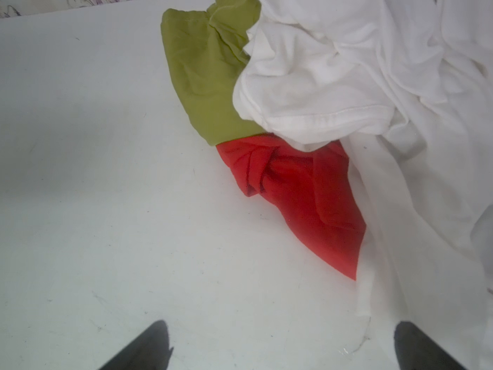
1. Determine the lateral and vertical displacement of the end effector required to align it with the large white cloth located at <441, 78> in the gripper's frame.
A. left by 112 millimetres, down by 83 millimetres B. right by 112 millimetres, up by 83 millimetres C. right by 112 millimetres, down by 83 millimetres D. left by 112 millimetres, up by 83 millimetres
B. right by 112 millimetres, up by 83 millimetres
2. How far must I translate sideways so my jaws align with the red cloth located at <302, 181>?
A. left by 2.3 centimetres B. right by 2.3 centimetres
B. right by 2.3 centimetres
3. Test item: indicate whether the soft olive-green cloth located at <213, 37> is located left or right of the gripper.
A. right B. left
B. left
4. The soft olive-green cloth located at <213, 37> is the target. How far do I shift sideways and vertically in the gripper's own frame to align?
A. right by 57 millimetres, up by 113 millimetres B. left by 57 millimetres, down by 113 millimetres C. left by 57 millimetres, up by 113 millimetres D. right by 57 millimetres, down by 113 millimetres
C. left by 57 millimetres, up by 113 millimetres
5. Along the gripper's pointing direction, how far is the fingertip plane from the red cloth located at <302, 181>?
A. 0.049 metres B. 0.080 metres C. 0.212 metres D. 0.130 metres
D. 0.130 metres
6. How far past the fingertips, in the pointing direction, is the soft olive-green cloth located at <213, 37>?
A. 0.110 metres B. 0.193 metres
B. 0.193 metres
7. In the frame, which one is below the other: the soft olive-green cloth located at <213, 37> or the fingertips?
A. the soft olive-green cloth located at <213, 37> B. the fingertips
B. the fingertips
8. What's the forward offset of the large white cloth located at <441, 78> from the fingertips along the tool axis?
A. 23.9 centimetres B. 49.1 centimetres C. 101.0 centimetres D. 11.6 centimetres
D. 11.6 centimetres
